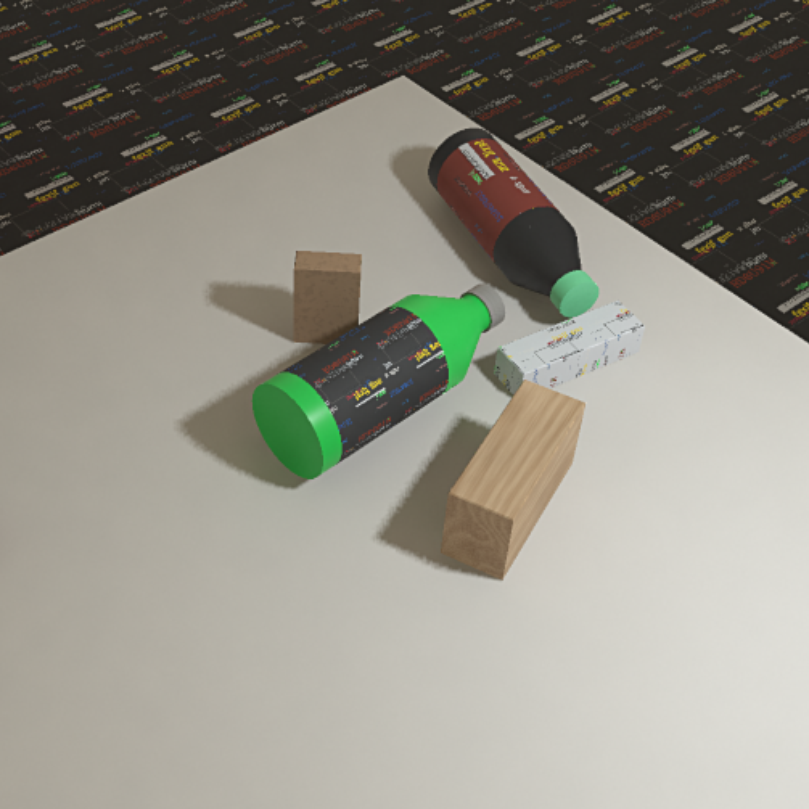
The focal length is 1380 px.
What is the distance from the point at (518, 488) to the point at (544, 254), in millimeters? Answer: 222
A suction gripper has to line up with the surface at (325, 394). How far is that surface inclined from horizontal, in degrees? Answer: 24
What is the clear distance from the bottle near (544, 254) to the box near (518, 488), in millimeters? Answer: 104
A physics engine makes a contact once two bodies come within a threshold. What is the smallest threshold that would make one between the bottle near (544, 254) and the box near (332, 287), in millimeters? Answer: 107
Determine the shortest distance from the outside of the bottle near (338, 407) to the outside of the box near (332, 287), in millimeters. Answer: 19
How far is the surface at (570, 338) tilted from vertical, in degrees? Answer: 90
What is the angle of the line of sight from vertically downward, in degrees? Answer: 45
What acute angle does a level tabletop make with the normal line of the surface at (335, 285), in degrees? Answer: 0
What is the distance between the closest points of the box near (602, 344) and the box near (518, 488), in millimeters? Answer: 35
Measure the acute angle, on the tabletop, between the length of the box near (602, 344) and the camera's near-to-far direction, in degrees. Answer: 55
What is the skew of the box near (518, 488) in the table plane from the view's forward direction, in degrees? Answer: 24
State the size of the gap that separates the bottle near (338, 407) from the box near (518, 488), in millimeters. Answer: 44
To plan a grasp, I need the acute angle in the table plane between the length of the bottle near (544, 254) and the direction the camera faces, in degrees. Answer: 29
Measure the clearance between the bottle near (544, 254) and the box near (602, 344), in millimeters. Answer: 8
